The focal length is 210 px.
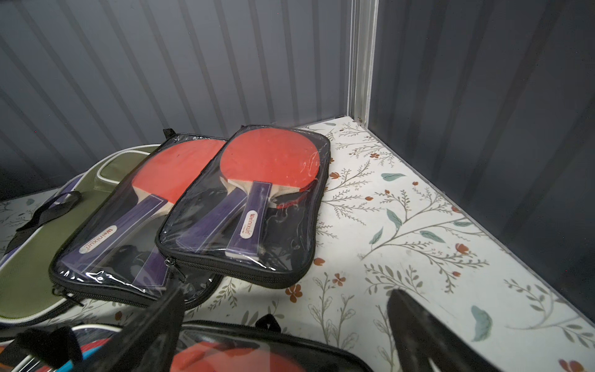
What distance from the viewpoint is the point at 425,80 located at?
0.313 metres

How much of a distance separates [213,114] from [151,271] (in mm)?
325

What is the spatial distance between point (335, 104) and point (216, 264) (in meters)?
0.424

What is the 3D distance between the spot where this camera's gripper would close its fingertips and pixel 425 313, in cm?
5.4

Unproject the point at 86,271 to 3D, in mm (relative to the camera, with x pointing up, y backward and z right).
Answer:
(-78, -198, -193)

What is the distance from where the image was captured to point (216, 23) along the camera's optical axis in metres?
0.368

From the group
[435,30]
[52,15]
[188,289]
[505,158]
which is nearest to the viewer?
[188,289]

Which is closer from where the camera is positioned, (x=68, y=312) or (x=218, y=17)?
(x=68, y=312)

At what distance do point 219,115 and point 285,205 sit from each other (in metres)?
0.298

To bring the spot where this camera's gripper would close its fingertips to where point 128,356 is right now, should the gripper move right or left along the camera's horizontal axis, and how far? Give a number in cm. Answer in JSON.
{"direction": "left", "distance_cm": 4.4}

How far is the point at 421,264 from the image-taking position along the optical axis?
0.700 feet

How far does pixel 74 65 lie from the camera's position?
0.357 meters

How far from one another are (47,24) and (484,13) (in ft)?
1.962

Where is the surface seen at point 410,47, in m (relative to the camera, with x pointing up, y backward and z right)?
(0.196, -0.325, 0.190)

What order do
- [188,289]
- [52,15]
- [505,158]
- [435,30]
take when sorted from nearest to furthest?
[188,289] < [505,158] < [435,30] < [52,15]

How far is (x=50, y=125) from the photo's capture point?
0.395 metres

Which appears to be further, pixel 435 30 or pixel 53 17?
pixel 53 17

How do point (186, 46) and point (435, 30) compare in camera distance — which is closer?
point (435, 30)

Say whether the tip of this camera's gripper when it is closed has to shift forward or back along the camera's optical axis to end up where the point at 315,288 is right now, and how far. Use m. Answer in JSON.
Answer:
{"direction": "forward", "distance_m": 0.113}

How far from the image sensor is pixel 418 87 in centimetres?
32.9

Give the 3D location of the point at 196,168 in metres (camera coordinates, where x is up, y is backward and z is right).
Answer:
(0.020, -0.315, -0.140)

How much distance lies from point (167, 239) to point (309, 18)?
41.9 cm

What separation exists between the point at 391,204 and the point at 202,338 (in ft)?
0.810

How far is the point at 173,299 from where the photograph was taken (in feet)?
0.274

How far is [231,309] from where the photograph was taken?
205 millimetres

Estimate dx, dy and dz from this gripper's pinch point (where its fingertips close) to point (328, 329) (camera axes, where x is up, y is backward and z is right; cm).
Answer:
(-6.8, -8.6, 3.4)

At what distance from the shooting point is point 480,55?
0.235 metres
